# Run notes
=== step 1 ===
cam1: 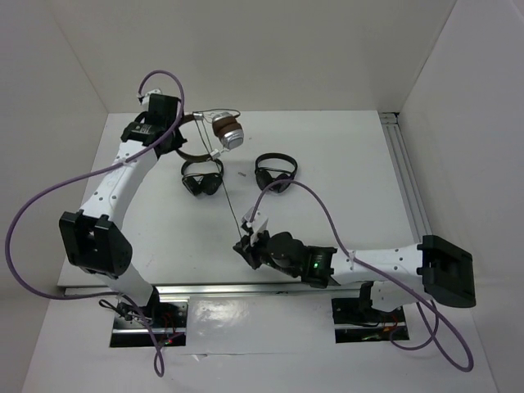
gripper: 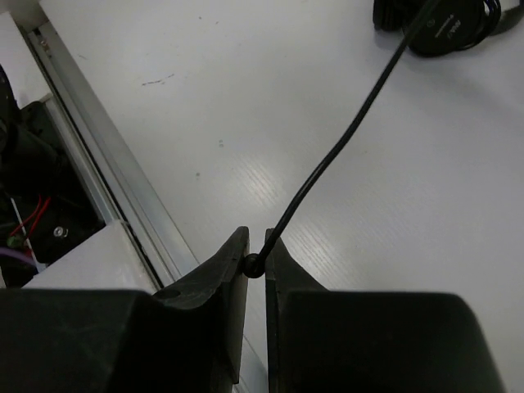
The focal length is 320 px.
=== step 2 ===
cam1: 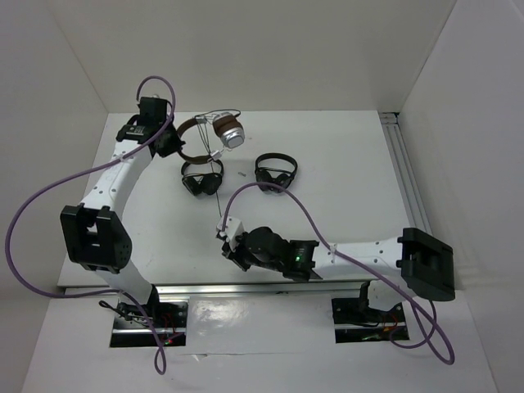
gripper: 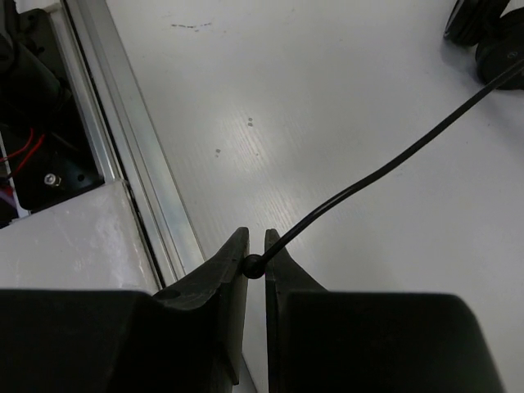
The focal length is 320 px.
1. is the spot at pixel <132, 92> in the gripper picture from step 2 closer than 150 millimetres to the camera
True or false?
False
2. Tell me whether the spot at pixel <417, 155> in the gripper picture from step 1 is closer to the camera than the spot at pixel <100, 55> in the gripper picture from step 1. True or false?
True
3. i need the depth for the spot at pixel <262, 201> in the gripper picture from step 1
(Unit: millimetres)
About 302 millimetres from the camera.
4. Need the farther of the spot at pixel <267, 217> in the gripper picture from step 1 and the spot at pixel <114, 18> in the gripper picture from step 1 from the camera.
The farther one is the spot at pixel <114, 18> in the gripper picture from step 1.
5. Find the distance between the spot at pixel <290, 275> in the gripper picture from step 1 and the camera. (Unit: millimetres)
Close to 89 millimetres.
